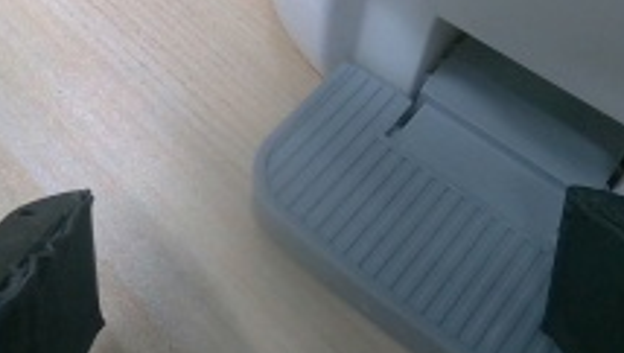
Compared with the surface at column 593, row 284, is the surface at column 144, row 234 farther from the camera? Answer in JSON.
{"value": true}

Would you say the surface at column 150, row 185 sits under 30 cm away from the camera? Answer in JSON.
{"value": true}

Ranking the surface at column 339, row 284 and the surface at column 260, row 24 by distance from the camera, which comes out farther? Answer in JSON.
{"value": "surface at column 260, row 24"}

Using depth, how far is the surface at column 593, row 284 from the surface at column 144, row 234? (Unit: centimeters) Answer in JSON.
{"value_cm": 7.8}

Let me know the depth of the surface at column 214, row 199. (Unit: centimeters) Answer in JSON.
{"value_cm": 12.8}

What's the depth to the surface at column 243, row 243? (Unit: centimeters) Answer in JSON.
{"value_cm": 12.4}

